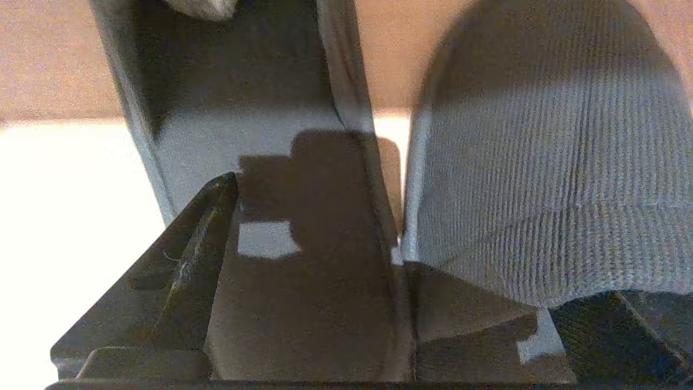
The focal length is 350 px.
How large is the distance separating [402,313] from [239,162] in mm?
89

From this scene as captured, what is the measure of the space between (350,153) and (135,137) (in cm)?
8.8

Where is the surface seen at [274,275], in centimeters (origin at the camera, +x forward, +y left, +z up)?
(14.2, 3.0, -3.3)

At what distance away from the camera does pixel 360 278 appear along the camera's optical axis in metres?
0.142

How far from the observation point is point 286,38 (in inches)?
5.44

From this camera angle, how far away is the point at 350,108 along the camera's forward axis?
0.141m

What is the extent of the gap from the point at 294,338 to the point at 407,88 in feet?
0.399

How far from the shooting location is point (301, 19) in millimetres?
139

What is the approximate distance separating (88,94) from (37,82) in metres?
0.021

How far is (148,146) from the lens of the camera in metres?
0.138

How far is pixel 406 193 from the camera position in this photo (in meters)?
0.148

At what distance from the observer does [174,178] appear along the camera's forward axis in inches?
5.45

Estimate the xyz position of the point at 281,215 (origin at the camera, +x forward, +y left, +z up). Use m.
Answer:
(0.143, 0.027, -0.008)

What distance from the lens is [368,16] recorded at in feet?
0.531

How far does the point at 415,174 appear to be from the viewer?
0.477 feet

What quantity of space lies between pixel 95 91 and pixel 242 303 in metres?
0.111

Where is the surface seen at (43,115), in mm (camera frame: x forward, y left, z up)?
(147, 130, 34)

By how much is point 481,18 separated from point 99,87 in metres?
0.169
